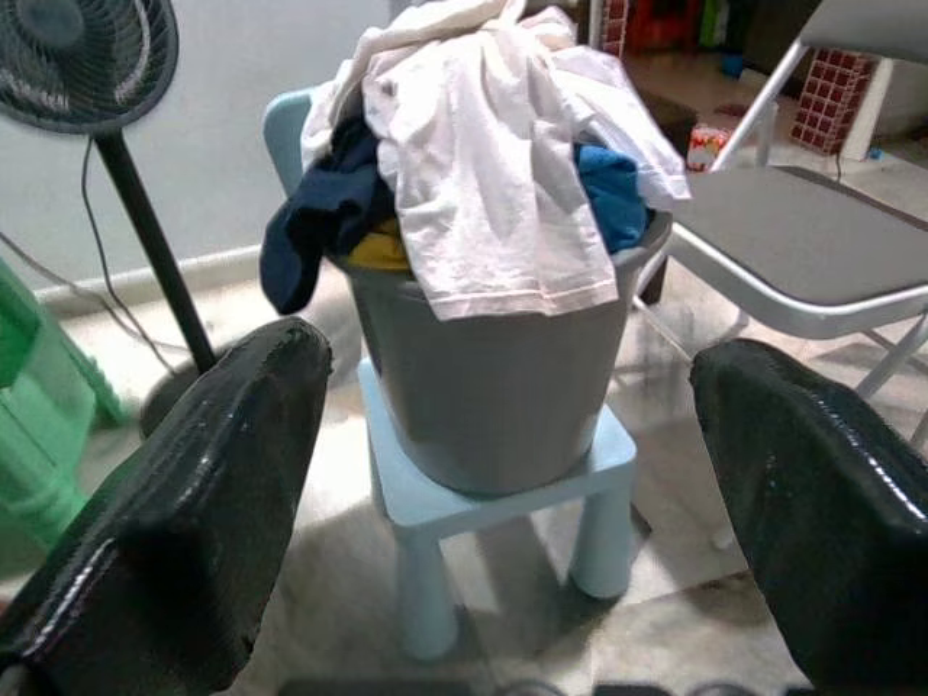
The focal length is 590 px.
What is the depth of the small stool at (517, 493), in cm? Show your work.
Real size ≈ 28.3 cm
Endpoints: (382, 511), (630, 479)
Size in the image = sqrt((630 - 382)^2 + (511 - 479)^2) = 250 px
Distance from the camera = focal length * real size / size in the image = 590 * 28.3 / 250 = 66.8 cm
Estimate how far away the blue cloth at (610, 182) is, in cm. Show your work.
Real size ≈ 7.6 cm
Endpoints: (601, 146), (626, 246)
Size in the image = sqrt((626 - 601)^2 + (246 - 146)^2) = 103 px
Distance from the camera = focal length * real size / size in the image = 590 * 7.6 / 103 = 43.5 cm
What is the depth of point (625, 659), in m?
0.810
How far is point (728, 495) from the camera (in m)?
0.091
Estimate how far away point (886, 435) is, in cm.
6.7
